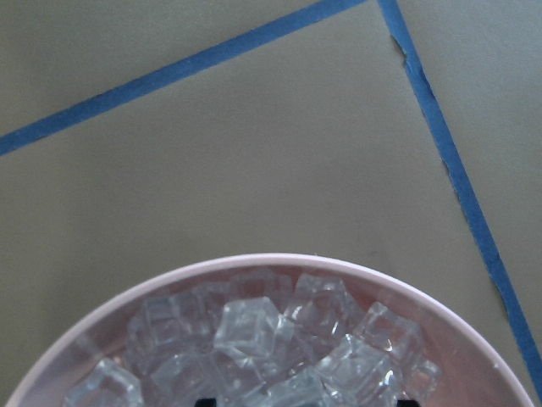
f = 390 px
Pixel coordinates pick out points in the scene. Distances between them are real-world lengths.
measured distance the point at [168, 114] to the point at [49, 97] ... 2.7 inches
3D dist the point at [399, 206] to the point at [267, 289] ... 3.9 inches
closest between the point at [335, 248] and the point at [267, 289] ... The point at [267, 289]
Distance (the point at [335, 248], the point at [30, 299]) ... 7.0 inches
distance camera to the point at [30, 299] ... 8.8 inches
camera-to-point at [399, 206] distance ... 8.9 inches
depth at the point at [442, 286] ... 9.0 inches
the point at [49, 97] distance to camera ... 8.7 inches
